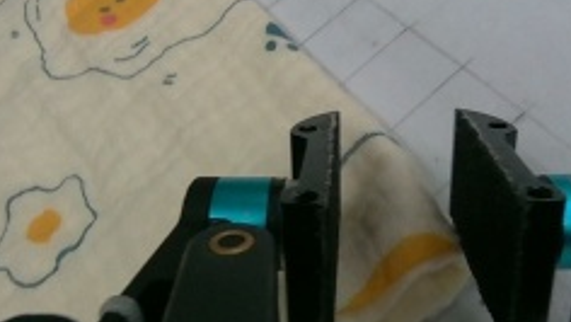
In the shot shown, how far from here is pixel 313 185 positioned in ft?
0.244

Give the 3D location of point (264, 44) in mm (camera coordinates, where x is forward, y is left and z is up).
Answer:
(148, 5, 33)

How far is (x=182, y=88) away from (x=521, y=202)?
10.8 centimetres

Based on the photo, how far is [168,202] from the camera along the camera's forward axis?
0.450 ft

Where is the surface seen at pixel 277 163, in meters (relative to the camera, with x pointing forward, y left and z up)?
(0.116, 0.002, 0.000)

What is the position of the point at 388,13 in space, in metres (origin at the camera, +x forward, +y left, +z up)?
(0.141, -0.028, 0.041)

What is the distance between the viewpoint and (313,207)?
0.070 meters

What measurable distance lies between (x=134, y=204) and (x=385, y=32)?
0.261ft

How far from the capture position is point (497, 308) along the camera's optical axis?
75 mm

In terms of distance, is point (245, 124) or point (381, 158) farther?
point (245, 124)

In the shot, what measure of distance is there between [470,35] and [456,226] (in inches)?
2.33

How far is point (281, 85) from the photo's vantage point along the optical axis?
0.140 meters

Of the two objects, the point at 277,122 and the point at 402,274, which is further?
the point at 277,122

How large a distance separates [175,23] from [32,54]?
2.11 inches

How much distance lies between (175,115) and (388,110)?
6.0 cm

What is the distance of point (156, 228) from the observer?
0.135m

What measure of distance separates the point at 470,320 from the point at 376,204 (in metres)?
0.032

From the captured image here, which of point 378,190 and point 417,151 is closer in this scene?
point 378,190

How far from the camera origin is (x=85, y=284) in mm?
135

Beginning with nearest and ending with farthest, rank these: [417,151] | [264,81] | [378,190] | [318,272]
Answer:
[318,272]
[378,190]
[417,151]
[264,81]

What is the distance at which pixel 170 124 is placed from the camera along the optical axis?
149 mm

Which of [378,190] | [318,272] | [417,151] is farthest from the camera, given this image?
[417,151]

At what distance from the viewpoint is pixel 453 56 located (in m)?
0.127
